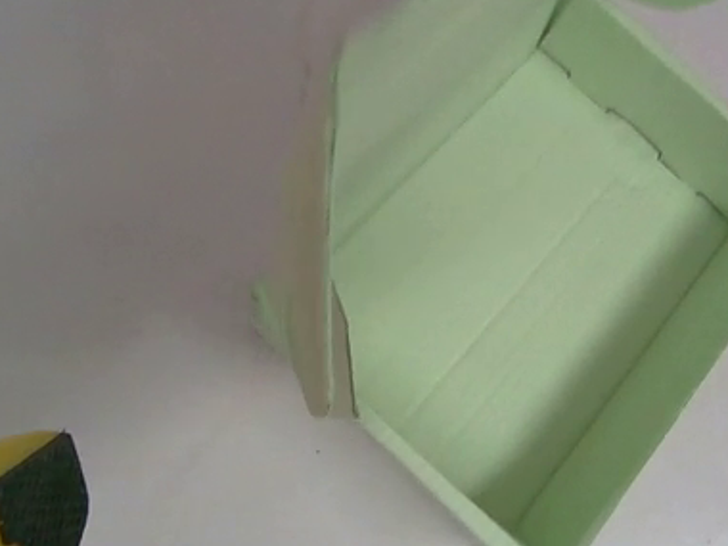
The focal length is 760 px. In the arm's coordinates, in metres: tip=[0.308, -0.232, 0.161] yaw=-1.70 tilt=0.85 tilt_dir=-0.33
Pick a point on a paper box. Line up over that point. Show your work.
Paper box: pixel (537, 228)
Where the gripper would land: (327, 479)
Error right in the picture ≈ 0.068 m
Error up in the picture ≈ 0.080 m
Picture right, in the arm's axes = (cos(yaw), sin(yaw)) = (cos(-1.70), sin(-1.70)) = (-0.129, -0.992)
Picture up, in the arm's axes = (-sin(yaw), cos(yaw)) = (0.992, -0.129)
Move = error right * picture right + error up * picture up = 0.068 * (-0.129, -0.992) + 0.080 * (0.992, -0.129) = (0.071, -0.078) m
Goal = tip + move = (0.308, -0.232) + (0.071, -0.078) = (0.379, -0.310) m
Distance to move = sqrt(0.071^2 + (-0.078)^2) = 0.105 m
Lined up before the move (within 0.02 m)? 0.105 >= 0.02, so no
